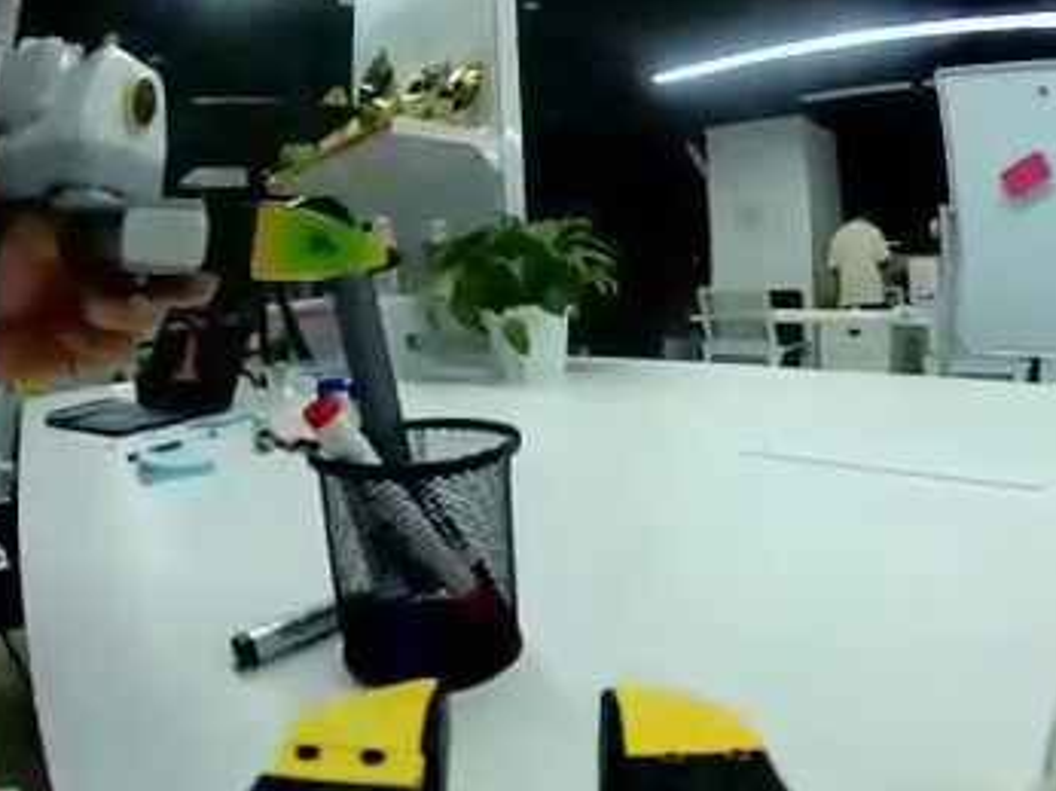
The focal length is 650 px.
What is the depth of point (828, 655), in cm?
23.6
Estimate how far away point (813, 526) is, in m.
0.385
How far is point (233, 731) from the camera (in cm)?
20.2
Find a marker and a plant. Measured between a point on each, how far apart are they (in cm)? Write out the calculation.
Marker: at (300, 630), depth ≈ 27.0 cm
Plant: at (499, 270), depth ≈ 110.0 cm
Gap in the image plane ≈ 31.0 cm
Depth gap = 110.0 − 27.0 = 83.0 cm
Straight-line distance = √(gap in the image plane² + depth gap²) = √(31.0² + 83.0²) = 88.6 cm
